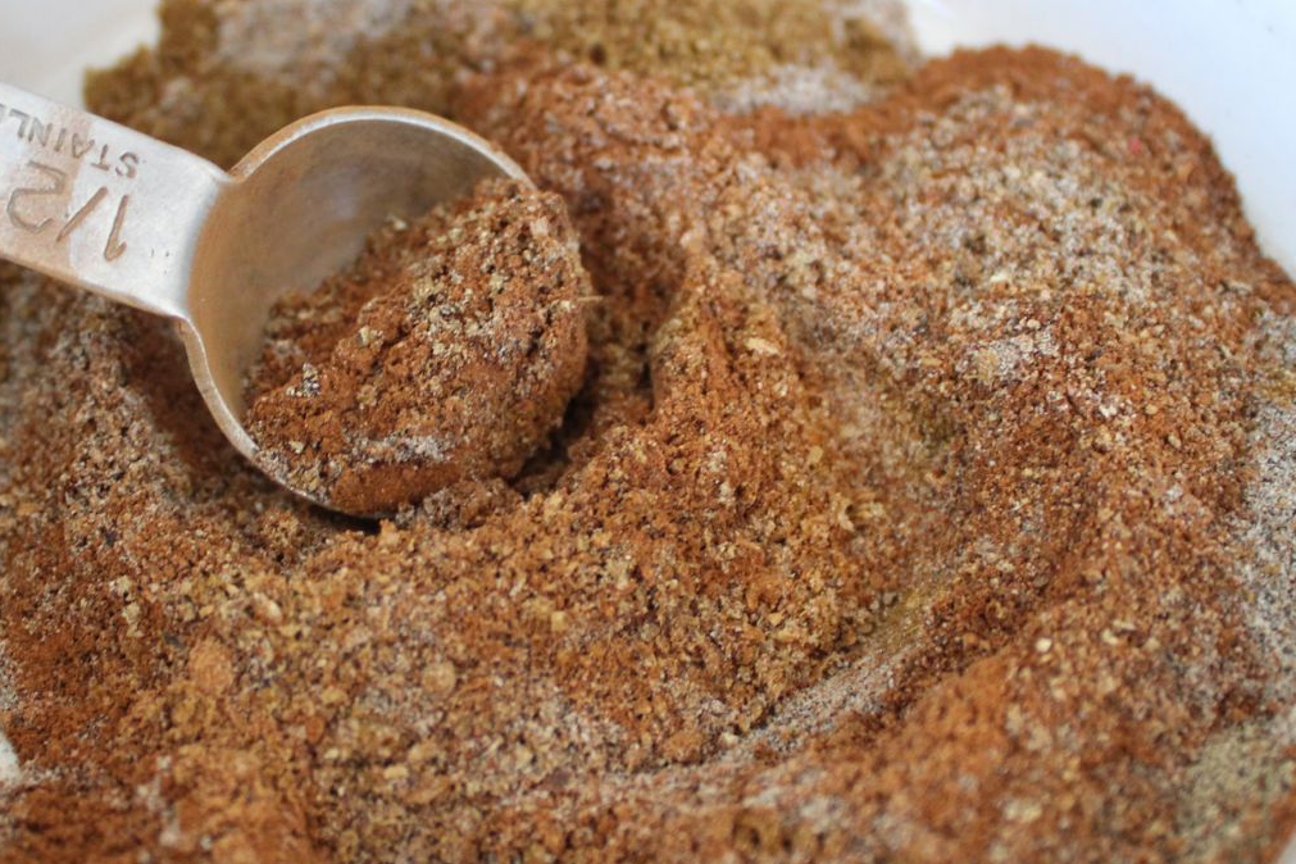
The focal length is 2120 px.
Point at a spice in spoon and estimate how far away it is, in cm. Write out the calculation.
Location: (427, 354)
Edge pixels: (273, 473), (574, 236)
Size in the image = √((574 − 273)² + (473 − 236)²) = 383 px
Physical size ≈ 2.2 cm
Distance from the camera = focal length × physical size / size in the image = 2120 × 2.2 / 383 = 12.2 cm
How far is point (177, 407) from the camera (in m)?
0.128
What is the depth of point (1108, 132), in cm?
13.3
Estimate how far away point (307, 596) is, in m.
0.114
